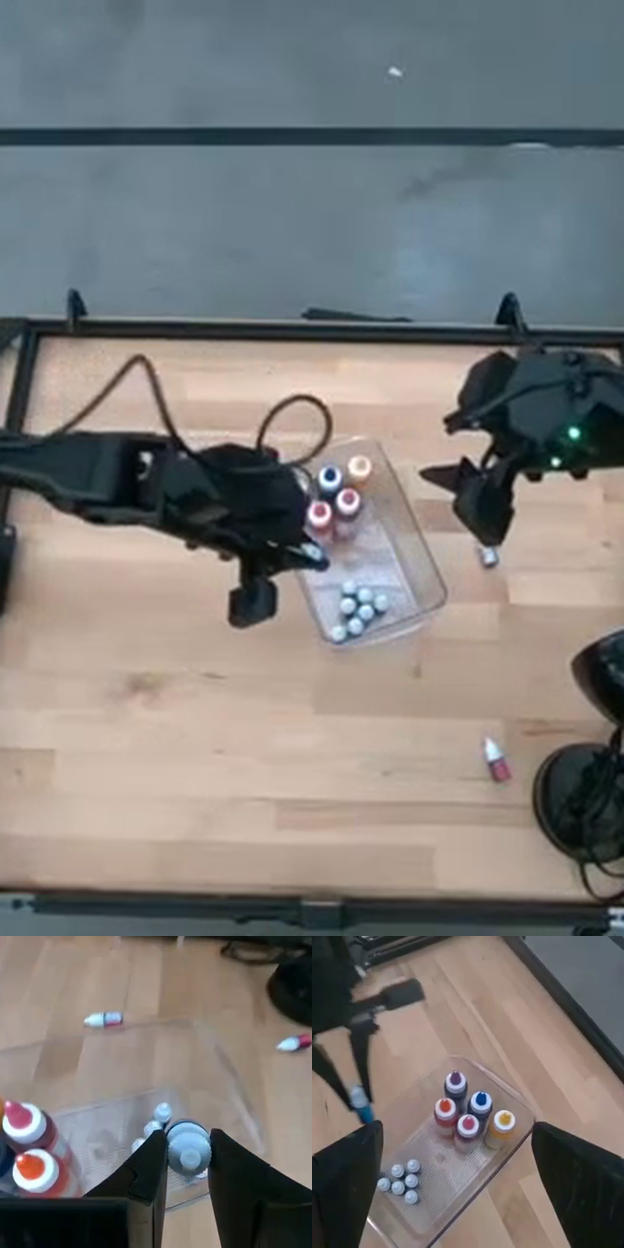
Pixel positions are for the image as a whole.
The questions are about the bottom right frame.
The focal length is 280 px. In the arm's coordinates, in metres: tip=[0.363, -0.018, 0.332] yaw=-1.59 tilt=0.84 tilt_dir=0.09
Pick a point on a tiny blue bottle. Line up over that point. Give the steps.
Tiny blue bottle: pixel (363, 1110)
Spot straight below the gripper: (467, 1208)
Gap right in the image ≈ -0.097 m
Gap up in the image ≈ 0.076 m
Image right, in the arm's axes = (cos(yaw), sin(yaw)) = (cos(-1.59), sin(-1.59)) = (-0.019, -1.000)
Image up, in the arm's axes = (-sin(yaw), cos(yaw)) = (1.000, -0.019)
Move = gap right × image right + gap up × image up = -0.097 × (-0.019, -1.000) + 0.076 × (1.000, -0.019) = (0.078, 0.096) m
Goal = tip + move = (0.363, -0.018) + (0.078, 0.096) = (0.441, 0.078) m
Length of the move = √(0.078² + 0.096²) = 0.124 m
Lined up already (within 0.02 m)? 0.124 ≥ 0.02, so no
